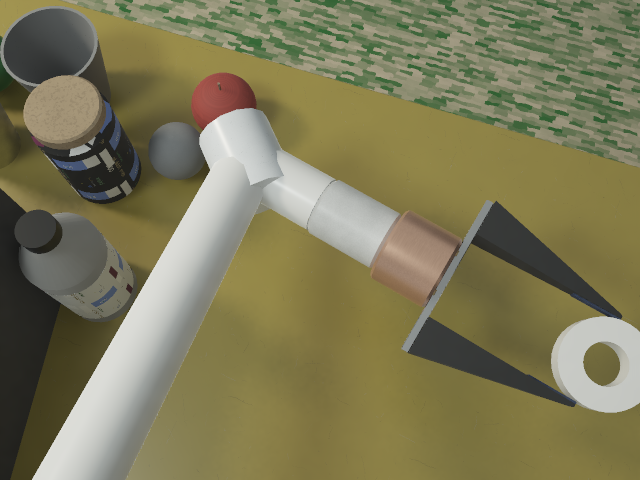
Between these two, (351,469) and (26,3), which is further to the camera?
(26,3)

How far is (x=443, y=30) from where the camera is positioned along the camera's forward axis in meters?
1.771

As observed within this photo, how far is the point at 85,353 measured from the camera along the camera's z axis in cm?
61.2

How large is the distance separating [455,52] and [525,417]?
1337mm

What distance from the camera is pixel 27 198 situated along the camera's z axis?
665 mm

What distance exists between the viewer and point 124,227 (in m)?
0.655

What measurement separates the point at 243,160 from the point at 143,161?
21.6 cm

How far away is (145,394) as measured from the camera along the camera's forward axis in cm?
38.6

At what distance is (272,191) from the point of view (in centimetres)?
50.9

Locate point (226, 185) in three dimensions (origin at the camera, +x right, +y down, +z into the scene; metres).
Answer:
(-0.069, -0.040, 0.487)

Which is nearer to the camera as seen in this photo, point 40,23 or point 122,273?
point 122,273

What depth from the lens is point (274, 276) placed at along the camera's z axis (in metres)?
0.639

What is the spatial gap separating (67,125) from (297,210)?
0.209 meters

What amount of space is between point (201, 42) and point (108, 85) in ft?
0.373

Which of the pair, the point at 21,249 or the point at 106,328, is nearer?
the point at 21,249

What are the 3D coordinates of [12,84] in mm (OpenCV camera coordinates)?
(-330, -167, 709)

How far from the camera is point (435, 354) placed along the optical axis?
0.477 metres
